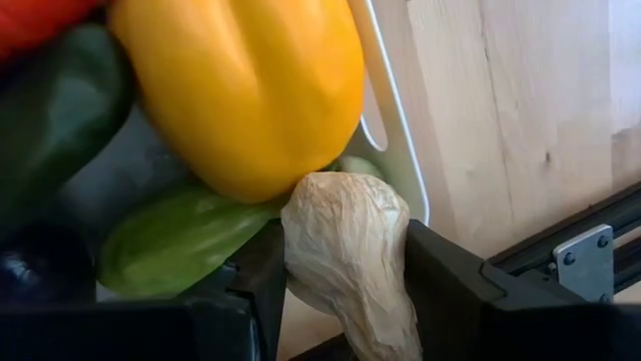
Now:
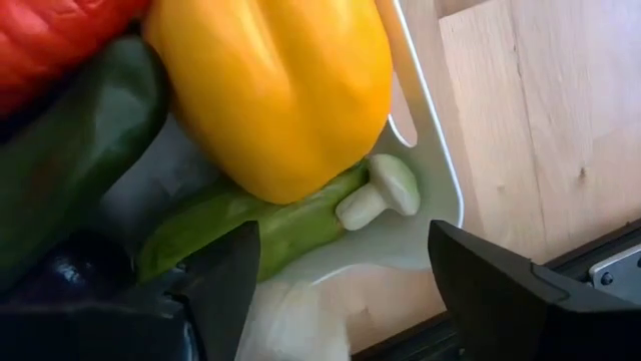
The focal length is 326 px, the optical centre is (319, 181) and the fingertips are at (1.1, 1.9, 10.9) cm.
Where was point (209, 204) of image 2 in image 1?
[176, 201]
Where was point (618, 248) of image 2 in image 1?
[581, 228]
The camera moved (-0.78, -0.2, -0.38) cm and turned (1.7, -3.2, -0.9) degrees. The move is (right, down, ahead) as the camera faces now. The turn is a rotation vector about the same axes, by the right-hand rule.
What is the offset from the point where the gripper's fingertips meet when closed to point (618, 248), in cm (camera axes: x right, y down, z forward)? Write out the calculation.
Same point in image 1: (581, 228)
Lens distortion: small
With the camera's turn undone = (581, 228) rotated by (-1.7, 3.2, 0.9) degrees = (613, 245)
Shift in x = 613 - 618 = -5 px, too small to triangulate
Estimated depth ≈ 23.1 cm
Right of the camera ≈ 21.5 cm
Down from the camera ≈ 4.8 cm
Offset = (right, down, depth) - fingertips = (21.5, 4.8, 23.1) - (1.1, 1.9, 10.9) = (20.4, 2.9, 12.2) cm
If I closed now, would that point be between the fingertips? no
